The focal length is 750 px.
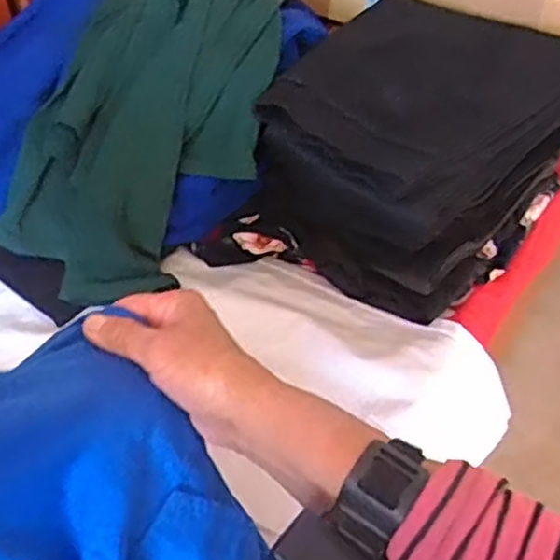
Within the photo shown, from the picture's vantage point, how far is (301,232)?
2.362 ft

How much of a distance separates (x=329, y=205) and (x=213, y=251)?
13.7 centimetres

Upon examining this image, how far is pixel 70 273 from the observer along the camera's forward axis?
0.680 m

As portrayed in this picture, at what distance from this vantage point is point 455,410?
64.0 cm

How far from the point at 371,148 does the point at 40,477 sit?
0.376 m

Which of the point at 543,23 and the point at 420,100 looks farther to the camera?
the point at 543,23

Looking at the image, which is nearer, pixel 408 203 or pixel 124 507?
pixel 124 507

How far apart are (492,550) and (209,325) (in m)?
0.198

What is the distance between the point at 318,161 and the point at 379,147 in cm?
6.0

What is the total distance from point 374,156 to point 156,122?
0.653 feet

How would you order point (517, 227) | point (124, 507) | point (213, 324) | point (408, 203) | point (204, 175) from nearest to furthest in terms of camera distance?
1. point (124, 507)
2. point (213, 324)
3. point (408, 203)
4. point (204, 175)
5. point (517, 227)

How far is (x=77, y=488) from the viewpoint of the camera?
40.3 centimetres

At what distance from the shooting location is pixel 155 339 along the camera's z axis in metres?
0.428

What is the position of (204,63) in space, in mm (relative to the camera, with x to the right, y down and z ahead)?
(-66, -190, 655)

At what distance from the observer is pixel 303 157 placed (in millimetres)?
665

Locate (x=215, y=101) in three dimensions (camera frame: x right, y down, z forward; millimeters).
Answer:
(-58, -159, 663)

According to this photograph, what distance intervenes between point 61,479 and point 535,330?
84.6 centimetres

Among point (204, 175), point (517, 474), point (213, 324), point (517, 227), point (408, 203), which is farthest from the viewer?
point (517, 474)

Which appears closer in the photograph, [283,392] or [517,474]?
[283,392]

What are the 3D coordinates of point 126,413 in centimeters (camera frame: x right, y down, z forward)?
(-8.7, 7.6, 42.3)

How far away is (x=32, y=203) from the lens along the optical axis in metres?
0.671

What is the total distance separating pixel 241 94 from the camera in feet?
2.154

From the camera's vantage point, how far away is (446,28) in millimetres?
737
